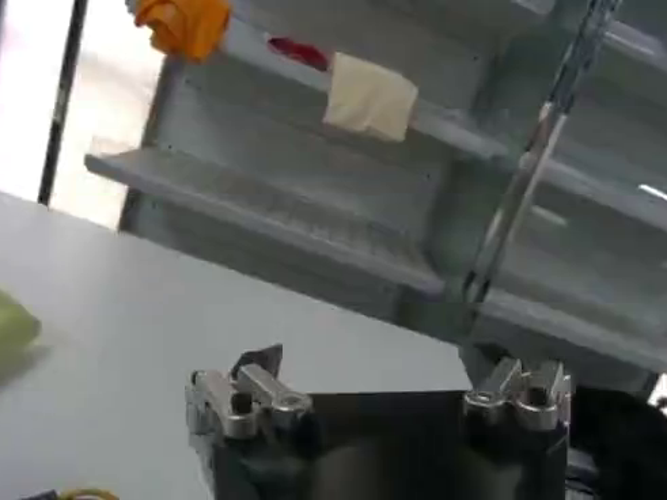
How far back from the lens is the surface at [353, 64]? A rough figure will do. roughly 40 inches
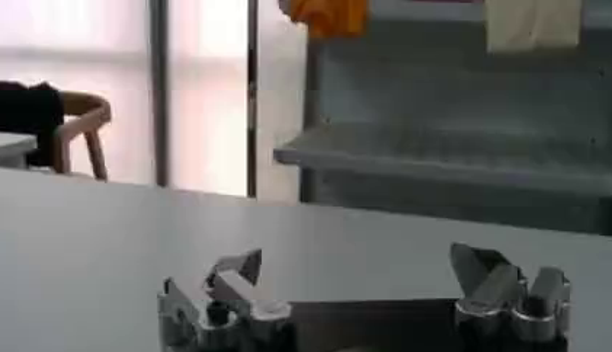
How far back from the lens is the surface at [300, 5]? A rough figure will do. roughly 43 inches
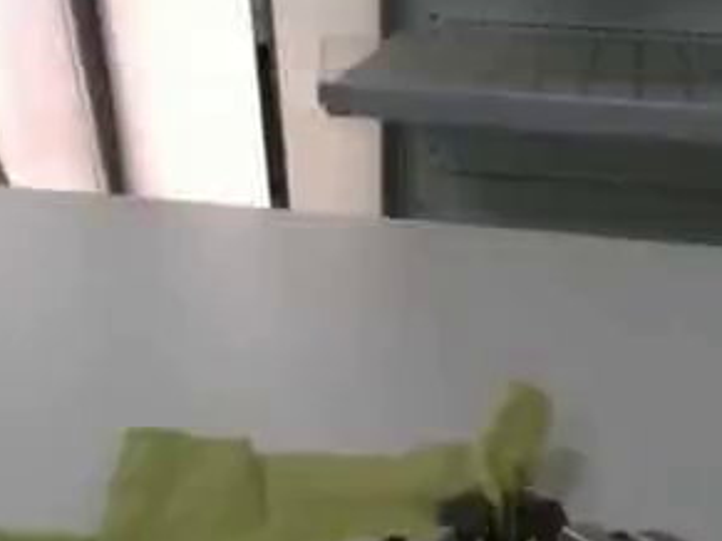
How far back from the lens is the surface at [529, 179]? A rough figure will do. roughly 52 inches
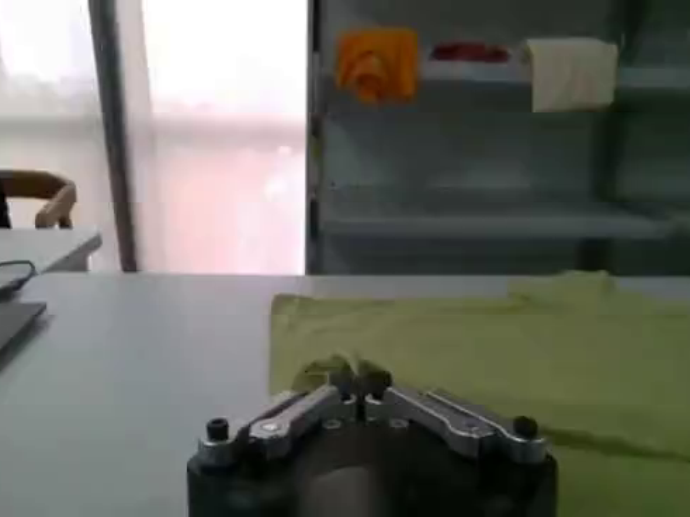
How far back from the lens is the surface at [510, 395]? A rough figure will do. roughly 14 inches
